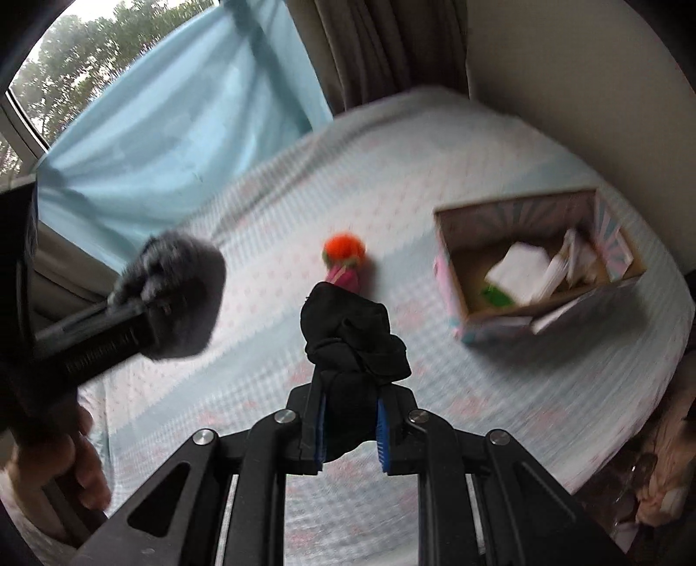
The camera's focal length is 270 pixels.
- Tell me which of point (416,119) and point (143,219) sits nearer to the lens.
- Should be point (416,119).
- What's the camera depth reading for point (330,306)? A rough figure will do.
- Roughly 124mm.
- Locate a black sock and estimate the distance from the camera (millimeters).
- (353,340), 115mm
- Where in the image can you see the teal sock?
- This photo doesn't show any teal sock.
